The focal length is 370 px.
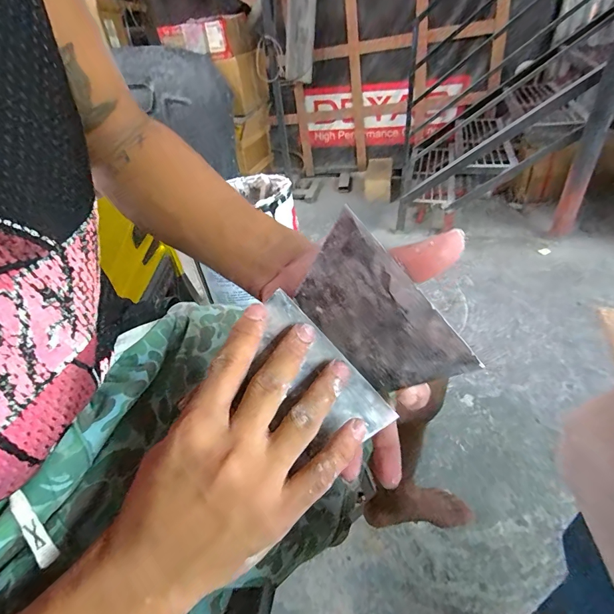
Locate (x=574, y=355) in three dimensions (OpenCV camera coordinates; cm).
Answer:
(97.1, 17.7, 136.0)

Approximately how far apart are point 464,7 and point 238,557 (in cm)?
280.4

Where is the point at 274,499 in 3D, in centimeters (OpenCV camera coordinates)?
(-1.7, 10.0, 19.4)

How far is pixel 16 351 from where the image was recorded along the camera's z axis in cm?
19.4

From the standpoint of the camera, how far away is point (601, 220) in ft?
6.59

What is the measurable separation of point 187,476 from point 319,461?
0.07m

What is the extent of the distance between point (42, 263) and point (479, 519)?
3.672ft

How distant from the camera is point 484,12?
213.0 centimetres

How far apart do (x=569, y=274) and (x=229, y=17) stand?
2.42 m

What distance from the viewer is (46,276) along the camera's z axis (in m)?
0.20

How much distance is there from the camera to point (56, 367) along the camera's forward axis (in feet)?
0.68

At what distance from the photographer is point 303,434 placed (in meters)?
0.20

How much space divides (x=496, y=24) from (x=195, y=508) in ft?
9.37

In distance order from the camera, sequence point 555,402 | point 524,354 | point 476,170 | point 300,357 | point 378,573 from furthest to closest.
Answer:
point 476,170
point 524,354
point 555,402
point 378,573
point 300,357

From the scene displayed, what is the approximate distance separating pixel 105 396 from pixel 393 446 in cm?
20.4

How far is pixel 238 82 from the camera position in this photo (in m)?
2.41

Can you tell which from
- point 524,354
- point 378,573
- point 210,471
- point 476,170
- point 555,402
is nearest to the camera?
point 210,471

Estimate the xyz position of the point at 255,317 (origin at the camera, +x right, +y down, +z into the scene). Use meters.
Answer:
(-0.033, 0.007, 0.241)

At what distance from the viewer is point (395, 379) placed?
24.0 cm

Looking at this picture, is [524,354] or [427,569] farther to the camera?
[524,354]

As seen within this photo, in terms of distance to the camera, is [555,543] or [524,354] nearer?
[555,543]

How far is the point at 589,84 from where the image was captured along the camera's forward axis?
5.437 feet

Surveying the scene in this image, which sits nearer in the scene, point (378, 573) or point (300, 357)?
point (300, 357)
